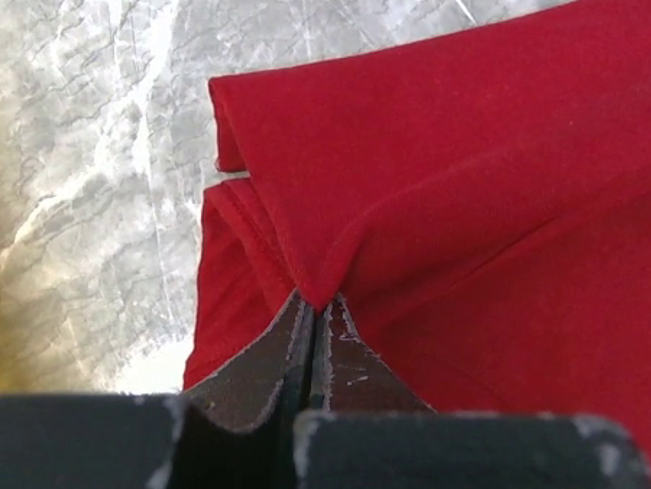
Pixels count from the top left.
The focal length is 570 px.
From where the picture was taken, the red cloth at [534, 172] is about 179 millimetres away.
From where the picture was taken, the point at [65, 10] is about 225 millimetres away.
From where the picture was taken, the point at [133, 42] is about 222 millimetres away.
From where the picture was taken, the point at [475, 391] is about 203 millimetres away.
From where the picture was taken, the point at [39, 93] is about 222 millimetres away.
